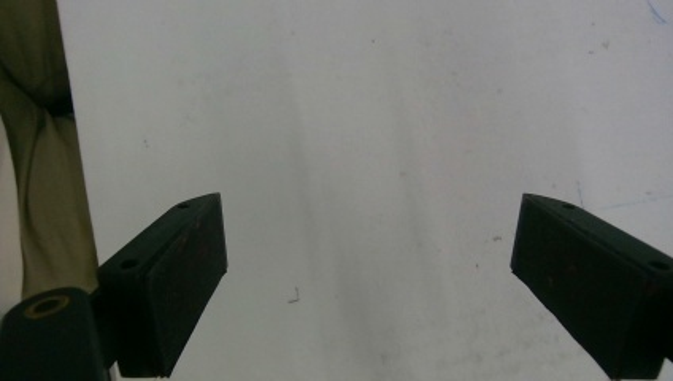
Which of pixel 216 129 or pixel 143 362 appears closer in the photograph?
pixel 143 362

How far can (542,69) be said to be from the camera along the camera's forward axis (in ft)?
0.569

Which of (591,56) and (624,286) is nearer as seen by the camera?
(624,286)

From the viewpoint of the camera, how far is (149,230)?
0.076m

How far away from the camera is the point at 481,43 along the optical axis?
175 mm

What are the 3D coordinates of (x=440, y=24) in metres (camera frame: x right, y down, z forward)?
(0.054, -0.085, 0.176)

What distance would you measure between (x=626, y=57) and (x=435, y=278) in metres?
0.146

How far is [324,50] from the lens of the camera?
178 millimetres

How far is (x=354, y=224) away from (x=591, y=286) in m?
0.111

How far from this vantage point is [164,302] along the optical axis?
2.62 inches

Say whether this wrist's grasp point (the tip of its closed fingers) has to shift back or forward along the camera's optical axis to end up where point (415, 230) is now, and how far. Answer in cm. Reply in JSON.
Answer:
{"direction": "forward", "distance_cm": 6.0}

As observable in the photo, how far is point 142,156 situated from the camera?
18.0cm

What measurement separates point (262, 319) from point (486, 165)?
0.137 metres

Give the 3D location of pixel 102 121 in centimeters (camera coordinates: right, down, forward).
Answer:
(-12.4, -3.6, 18.2)

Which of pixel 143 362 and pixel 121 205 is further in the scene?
pixel 121 205

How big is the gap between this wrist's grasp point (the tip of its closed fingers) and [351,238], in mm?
64

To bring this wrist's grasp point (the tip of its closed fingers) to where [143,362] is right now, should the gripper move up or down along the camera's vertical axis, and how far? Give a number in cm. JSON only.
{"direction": "down", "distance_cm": 2.7}

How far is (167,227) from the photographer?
77mm

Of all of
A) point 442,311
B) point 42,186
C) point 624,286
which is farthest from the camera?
point 42,186

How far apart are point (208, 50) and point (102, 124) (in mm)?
69

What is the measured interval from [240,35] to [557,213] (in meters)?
0.167

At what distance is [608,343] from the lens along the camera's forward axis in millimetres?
69

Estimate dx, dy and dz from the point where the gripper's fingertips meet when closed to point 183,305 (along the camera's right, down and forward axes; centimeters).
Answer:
(-4.2, 1.8, -3.8)

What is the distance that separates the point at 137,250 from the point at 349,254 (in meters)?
0.117

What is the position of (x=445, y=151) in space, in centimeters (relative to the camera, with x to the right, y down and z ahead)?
(5.5, -1.9, 17.4)

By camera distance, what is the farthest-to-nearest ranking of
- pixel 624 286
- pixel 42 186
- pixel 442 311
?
pixel 42 186 > pixel 442 311 > pixel 624 286

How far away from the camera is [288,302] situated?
6.85 inches
